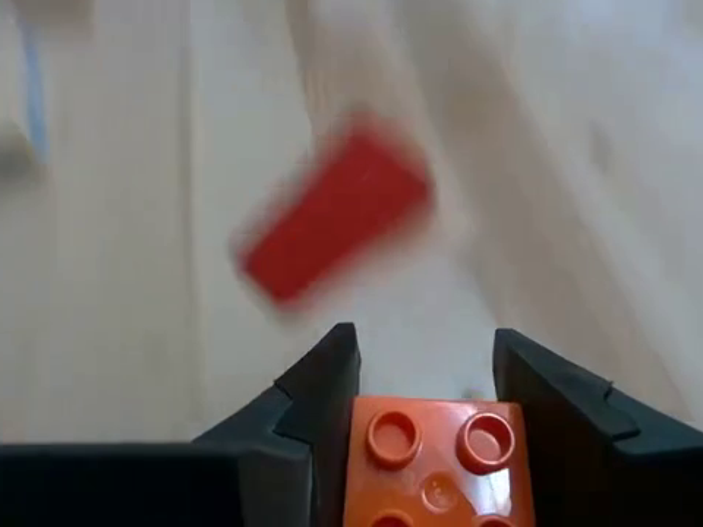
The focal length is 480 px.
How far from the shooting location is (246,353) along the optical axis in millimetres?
133

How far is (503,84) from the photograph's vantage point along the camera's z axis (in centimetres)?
18.8

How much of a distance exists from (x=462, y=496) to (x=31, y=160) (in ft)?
0.590

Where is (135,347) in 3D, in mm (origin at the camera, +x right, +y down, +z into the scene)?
(-59, 23, 136)

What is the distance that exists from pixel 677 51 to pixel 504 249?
0.135 meters

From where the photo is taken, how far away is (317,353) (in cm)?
9.1

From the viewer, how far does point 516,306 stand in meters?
0.135

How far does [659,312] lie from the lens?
13.1cm

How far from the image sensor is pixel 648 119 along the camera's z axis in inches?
6.83

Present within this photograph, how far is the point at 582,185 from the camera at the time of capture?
0.518ft

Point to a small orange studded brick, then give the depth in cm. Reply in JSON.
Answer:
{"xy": [437, 457], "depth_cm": 8.0}

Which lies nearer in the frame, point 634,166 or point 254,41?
point 634,166

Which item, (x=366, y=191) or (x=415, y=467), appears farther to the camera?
(x=366, y=191)

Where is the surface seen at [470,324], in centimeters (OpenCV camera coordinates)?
(3.4, 1.7, 13.3)

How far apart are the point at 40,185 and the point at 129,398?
0.294ft

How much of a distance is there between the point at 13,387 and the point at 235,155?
0.312ft

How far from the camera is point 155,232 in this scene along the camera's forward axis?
0.157 metres

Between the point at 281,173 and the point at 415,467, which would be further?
the point at 281,173
